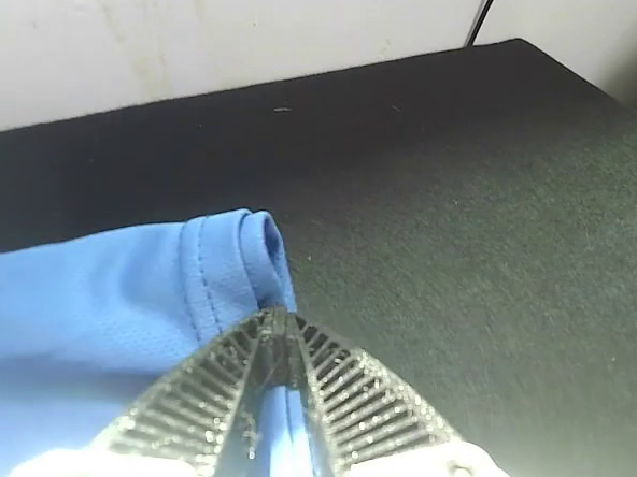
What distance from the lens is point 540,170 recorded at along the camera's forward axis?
0.25m

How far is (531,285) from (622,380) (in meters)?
0.05

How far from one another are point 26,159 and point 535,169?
0.797 feet

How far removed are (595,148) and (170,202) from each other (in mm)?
223

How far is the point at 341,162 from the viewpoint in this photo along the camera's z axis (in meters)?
0.24

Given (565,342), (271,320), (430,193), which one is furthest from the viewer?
(430,193)

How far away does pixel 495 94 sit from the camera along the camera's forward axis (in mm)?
294

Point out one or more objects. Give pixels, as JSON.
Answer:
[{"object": "dark cable", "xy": [476, 31]}]

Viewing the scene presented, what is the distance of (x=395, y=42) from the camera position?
0.977 feet

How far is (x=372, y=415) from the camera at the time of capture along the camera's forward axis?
91mm

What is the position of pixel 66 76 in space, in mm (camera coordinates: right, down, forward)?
(-114, -73, 222)

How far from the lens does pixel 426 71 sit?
30.3 centimetres

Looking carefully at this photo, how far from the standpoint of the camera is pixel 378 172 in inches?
9.26

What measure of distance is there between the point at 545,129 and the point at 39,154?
0.26m

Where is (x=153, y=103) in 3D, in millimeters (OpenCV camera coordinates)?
(-86, -70, 255)

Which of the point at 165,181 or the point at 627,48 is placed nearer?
the point at 165,181

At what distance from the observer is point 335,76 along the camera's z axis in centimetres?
28.9

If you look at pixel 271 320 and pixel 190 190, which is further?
pixel 190 190
